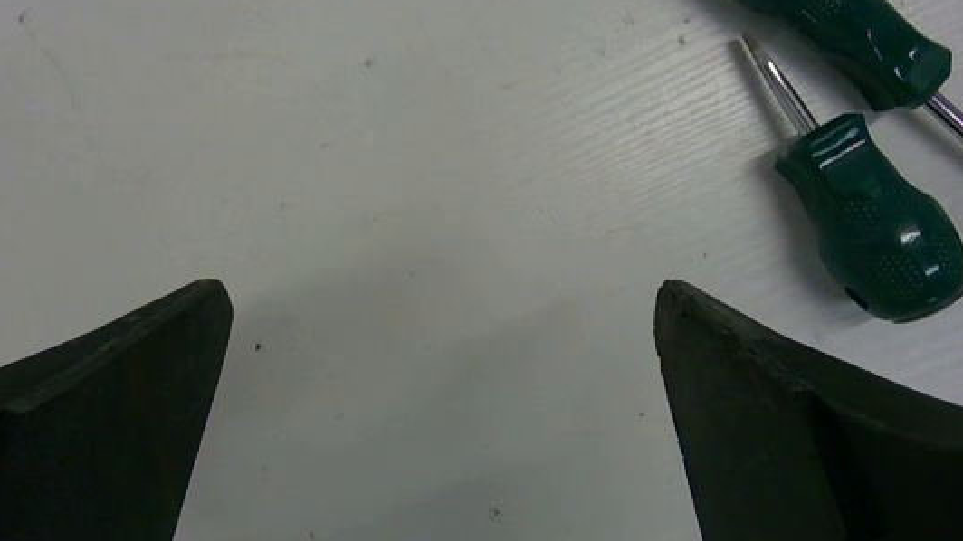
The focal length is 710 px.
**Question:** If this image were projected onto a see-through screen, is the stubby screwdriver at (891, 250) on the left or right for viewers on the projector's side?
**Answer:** right

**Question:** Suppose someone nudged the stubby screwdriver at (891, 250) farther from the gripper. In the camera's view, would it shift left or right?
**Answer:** right

